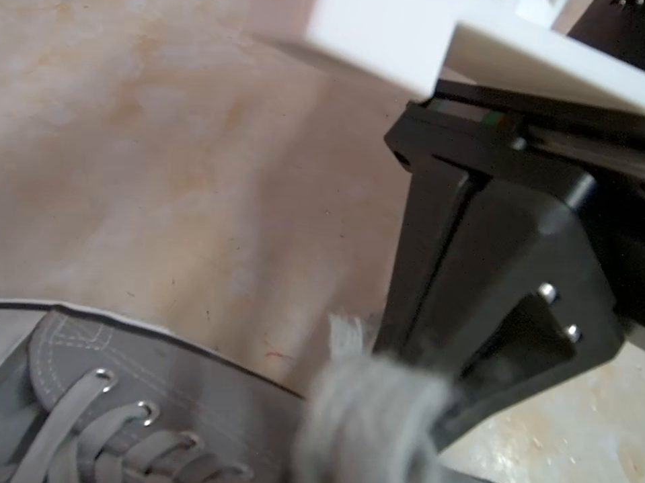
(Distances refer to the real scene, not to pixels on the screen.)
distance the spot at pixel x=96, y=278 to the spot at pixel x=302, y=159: 119 millimetres
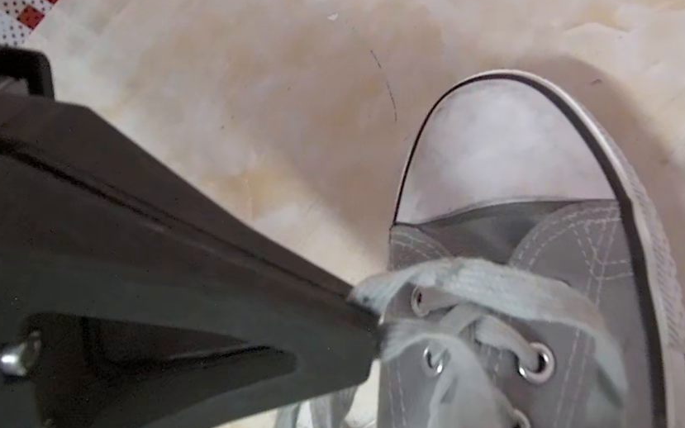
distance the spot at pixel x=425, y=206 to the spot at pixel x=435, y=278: 61 millimetres
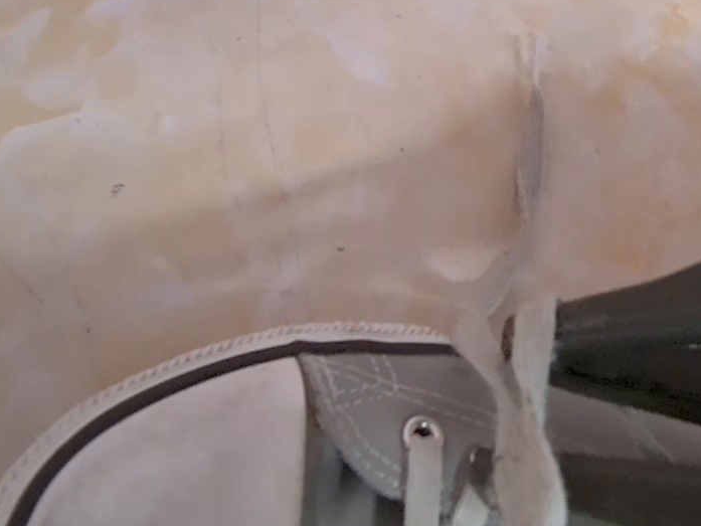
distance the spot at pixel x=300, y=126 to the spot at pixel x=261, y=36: 29 millimetres
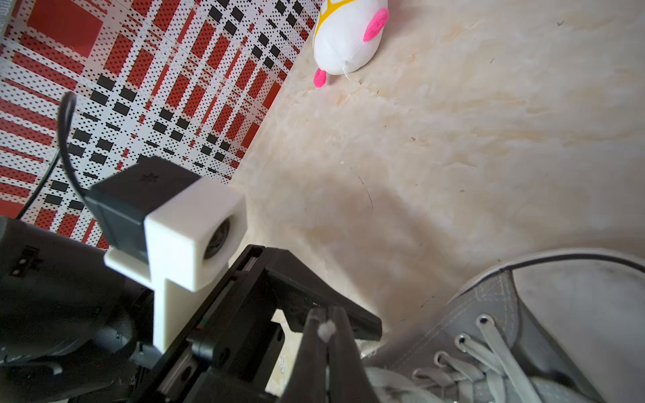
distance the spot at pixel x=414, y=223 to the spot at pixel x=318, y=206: 138 millimetres
